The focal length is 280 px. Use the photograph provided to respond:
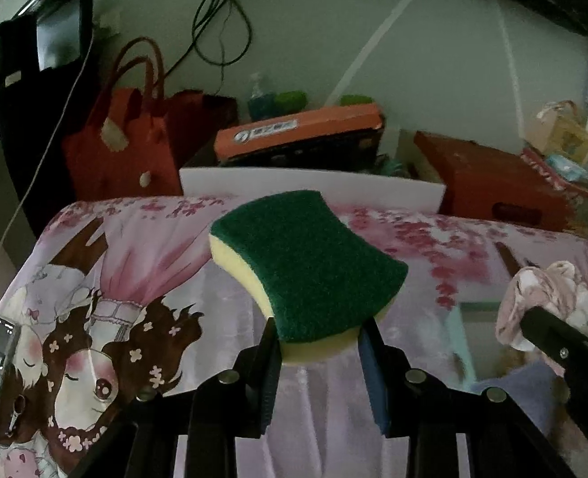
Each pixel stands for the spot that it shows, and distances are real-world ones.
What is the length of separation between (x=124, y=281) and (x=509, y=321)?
0.336 meters

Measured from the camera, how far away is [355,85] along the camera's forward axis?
0.557m

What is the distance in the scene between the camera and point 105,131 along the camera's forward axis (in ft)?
1.236

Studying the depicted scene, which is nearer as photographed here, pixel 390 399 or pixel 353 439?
pixel 390 399

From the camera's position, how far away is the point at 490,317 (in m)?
0.210

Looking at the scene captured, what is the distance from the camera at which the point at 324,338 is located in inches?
4.08

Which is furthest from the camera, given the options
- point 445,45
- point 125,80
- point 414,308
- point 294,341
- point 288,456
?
point 125,80

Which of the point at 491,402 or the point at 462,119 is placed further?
the point at 462,119

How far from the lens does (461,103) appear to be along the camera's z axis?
0.531 m

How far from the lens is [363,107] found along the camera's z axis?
33.1 centimetres

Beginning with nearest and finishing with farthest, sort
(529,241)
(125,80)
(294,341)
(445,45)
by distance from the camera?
(294,341), (529,241), (445,45), (125,80)

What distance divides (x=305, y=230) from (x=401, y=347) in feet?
0.455

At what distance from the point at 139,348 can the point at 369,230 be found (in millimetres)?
285

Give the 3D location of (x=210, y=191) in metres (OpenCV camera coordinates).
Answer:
(-0.129, -0.073, 0.408)

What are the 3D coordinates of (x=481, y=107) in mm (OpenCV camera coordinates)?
(466, -348, 523)

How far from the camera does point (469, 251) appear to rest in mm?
301

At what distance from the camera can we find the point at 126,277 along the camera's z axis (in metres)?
0.263

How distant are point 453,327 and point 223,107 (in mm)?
575

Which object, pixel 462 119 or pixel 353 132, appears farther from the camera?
pixel 462 119

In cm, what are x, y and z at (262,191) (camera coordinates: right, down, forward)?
(-4.7, -6.9, 39.7)

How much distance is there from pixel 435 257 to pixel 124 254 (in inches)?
14.69

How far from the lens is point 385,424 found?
0.063m

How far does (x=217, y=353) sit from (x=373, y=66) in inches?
24.83
